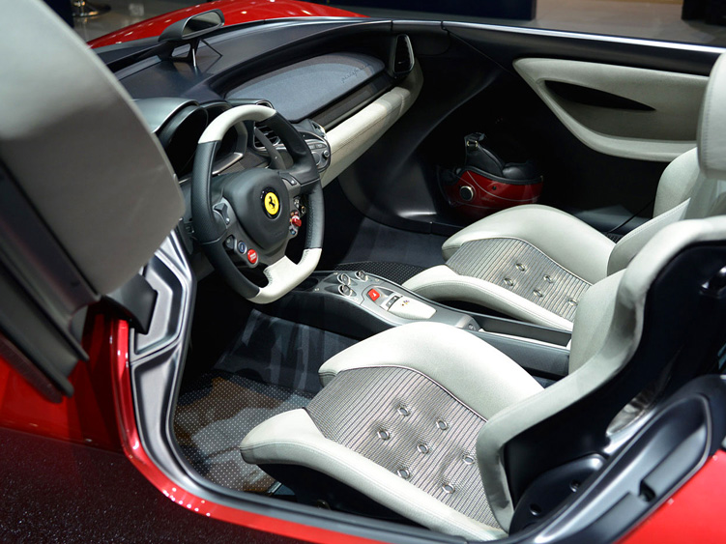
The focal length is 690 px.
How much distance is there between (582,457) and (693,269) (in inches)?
11.2

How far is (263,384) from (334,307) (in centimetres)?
30

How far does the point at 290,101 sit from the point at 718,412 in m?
1.36

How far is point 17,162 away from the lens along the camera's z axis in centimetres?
63

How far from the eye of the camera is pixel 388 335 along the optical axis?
1.54 m

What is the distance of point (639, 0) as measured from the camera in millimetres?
6798

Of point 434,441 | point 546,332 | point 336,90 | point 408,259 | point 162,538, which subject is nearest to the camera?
point 162,538

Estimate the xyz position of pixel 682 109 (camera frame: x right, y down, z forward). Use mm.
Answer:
(901, -459, 1964)

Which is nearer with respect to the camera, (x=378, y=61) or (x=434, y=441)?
(x=434, y=441)

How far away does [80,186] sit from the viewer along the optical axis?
67cm

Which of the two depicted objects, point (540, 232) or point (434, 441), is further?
point (540, 232)

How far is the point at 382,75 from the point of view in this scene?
2249mm

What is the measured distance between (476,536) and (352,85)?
1411 millimetres

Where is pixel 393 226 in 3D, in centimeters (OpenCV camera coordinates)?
(11, -17, 257)

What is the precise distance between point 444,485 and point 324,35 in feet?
4.47

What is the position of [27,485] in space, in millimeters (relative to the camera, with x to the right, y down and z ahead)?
(-520, 331, 1070)

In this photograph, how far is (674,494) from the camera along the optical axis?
762mm

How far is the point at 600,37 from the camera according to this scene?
1983 millimetres

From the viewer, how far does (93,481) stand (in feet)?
3.39

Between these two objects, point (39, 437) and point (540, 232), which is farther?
point (540, 232)

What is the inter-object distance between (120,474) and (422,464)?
1.88ft

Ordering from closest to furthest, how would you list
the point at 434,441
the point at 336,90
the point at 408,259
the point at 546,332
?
the point at 434,441 → the point at 546,332 → the point at 336,90 → the point at 408,259

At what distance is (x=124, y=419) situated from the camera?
100 cm
